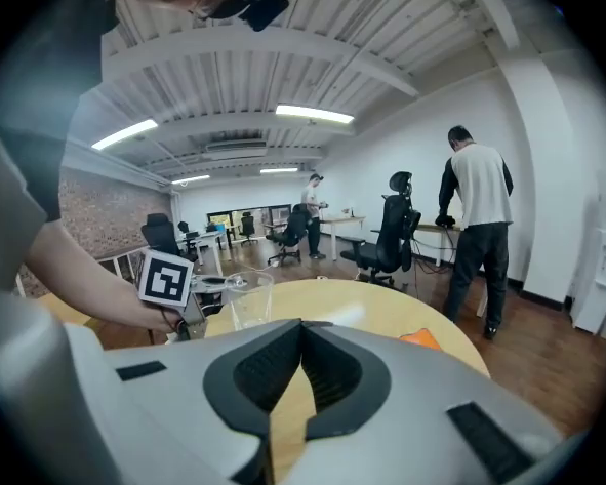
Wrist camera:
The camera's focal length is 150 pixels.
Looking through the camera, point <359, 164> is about 3.2 m away.
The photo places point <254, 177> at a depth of 4.9 m.
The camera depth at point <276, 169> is 4.6 m.
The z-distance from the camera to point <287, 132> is 3.3 m.
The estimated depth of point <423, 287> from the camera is 1.6 m.
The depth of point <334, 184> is 4.3 m.
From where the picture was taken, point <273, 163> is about 4.9 m away.
